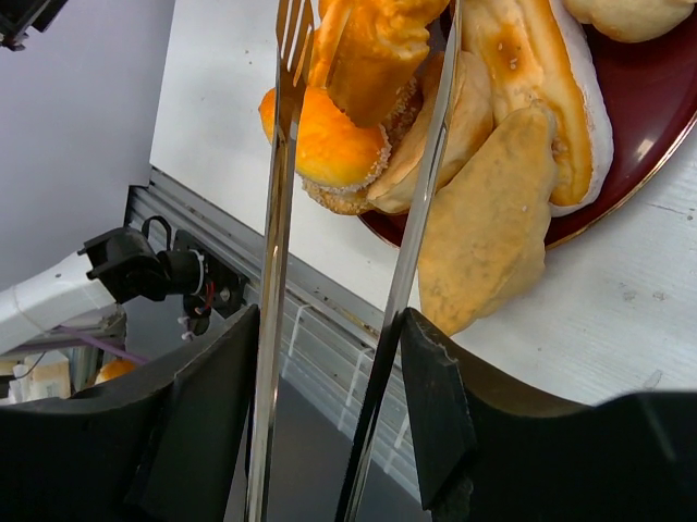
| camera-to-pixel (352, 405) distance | 17.1in |
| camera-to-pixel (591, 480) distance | 1.5in |
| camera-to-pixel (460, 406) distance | 2.8in |
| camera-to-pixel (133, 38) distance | 27.9in |
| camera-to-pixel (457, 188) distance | 10.1in |
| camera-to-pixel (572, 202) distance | 10.3in |
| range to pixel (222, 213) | 23.9in |
